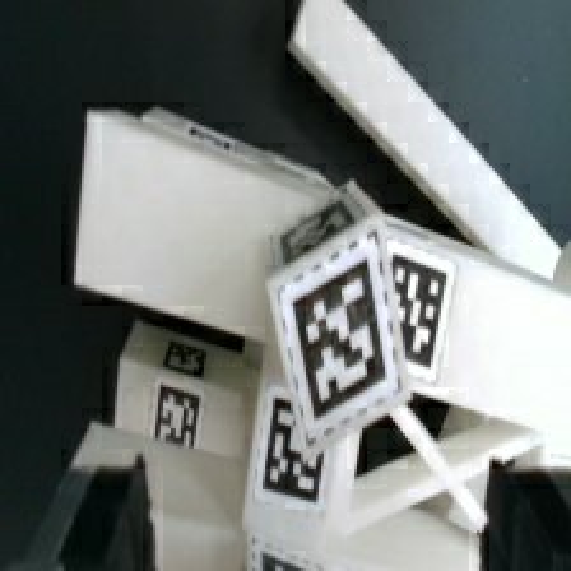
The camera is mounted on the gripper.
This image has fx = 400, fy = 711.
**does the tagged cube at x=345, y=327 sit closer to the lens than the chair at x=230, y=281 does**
yes

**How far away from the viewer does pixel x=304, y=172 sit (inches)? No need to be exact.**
About 8 in from the camera.

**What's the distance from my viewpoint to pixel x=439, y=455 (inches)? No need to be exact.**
Roughly 6 in.

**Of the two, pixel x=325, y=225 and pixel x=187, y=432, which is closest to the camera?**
The closer one is pixel x=325, y=225.

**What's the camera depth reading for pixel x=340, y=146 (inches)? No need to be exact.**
Looks like 9 in.

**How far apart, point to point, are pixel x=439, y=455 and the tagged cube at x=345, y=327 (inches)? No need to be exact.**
That's roughly 3 in.

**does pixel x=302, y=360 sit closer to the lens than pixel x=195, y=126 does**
yes

